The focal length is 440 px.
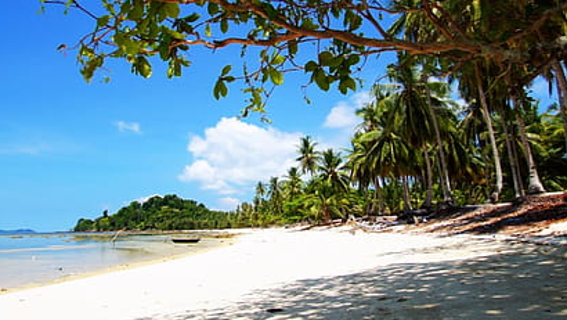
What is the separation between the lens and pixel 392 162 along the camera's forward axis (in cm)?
3280

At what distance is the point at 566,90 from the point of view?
49.4 ft

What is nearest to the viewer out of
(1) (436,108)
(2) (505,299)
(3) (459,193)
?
(2) (505,299)

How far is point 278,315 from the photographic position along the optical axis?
4.45 metres

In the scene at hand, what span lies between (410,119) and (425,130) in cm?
122

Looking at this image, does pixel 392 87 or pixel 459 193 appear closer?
pixel 392 87

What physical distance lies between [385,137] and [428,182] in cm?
468

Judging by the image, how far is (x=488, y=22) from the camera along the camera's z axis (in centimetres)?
358

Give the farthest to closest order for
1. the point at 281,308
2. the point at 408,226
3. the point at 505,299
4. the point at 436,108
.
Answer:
1. the point at 436,108
2. the point at 408,226
3. the point at 281,308
4. the point at 505,299

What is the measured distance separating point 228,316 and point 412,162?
96.6 ft

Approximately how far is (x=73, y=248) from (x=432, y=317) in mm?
43026

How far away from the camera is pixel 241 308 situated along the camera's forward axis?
17.0ft

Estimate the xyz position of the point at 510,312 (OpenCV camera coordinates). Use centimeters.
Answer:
(168, 110, 338)

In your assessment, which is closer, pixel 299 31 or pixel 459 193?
pixel 299 31

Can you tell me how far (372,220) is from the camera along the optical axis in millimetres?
36359

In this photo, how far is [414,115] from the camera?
2662 centimetres

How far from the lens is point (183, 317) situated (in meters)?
5.16

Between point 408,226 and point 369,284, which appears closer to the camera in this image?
point 369,284

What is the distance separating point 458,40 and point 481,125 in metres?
30.9

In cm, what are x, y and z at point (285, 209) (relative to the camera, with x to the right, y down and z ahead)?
(25, 717, 6658)

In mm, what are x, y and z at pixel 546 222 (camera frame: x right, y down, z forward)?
(6724, 1527, 11486)

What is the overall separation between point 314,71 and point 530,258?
4.77 meters

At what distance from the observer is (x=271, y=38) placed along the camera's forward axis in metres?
3.34
